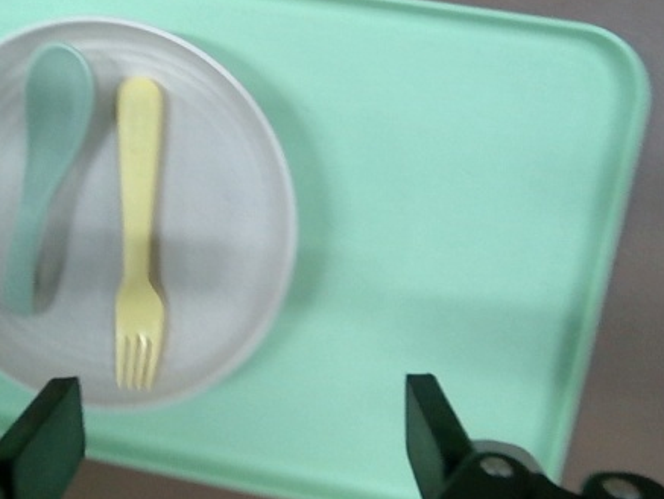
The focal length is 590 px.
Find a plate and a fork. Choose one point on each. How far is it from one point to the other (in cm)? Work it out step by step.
Plate: pixel (227, 190), depth ≈ 30.2 cm
Fork: pixel (140, 250), depth ≈ 30.5 cm
Offset across the image ≈ 5.5 cm
Depth offset = 30.5 - 30.2 = 0.3 cm
Straight-line distance = √(offset across the image² + depth offset²) = √(5.5² + 0.3²) = 5.5 cm
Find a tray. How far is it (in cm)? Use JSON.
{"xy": [447, 236], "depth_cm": 29.6}
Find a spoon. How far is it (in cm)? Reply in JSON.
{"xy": [49, 158], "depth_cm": 29.7}
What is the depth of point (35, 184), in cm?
29.8
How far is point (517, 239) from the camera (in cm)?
29.3
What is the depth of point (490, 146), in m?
0.29
